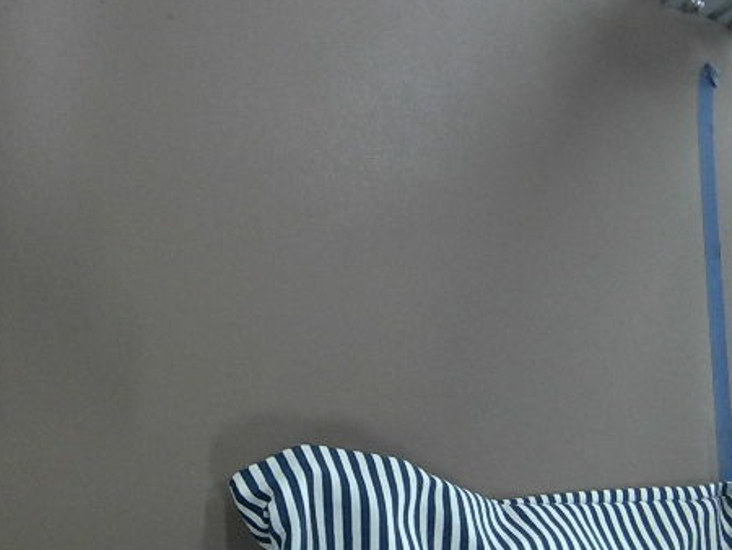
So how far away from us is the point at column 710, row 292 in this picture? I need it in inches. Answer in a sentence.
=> The z-distance from the camera to the point at column 710, row 292 is 15.0 in.
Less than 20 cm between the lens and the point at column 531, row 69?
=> No
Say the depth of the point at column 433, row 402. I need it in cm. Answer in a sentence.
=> The point at column 433, row 402 sits 30.8 cm from the camera.
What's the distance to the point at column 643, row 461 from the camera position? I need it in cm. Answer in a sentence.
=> The depth of the point at column 643, row 461 is 34.0 cm.
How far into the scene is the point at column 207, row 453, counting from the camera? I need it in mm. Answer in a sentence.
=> In camera coordinates, the point at column 207, row 453 has a depth of 267 mm.
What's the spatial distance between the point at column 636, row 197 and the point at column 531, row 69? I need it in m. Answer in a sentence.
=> The point at column 636, row 197 and the point at column 531, row 69 are 0.081 m apart.
